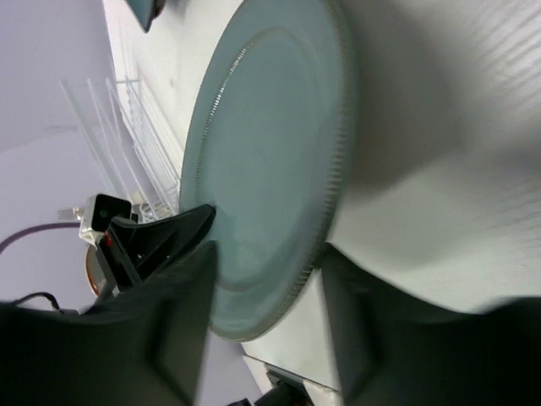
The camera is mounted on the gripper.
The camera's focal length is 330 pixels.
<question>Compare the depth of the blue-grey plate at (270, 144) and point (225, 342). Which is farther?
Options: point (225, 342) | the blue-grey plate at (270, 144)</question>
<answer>point (225, 342)</answer>
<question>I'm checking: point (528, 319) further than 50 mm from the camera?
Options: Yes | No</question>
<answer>No</answer>
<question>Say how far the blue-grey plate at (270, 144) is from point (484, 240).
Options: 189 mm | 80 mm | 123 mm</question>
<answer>123 mm</answer>
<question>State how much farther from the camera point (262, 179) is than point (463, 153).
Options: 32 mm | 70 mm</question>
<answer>70 mm</answer>
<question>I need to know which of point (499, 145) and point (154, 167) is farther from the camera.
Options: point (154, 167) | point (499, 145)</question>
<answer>point (154, 167)</answer>
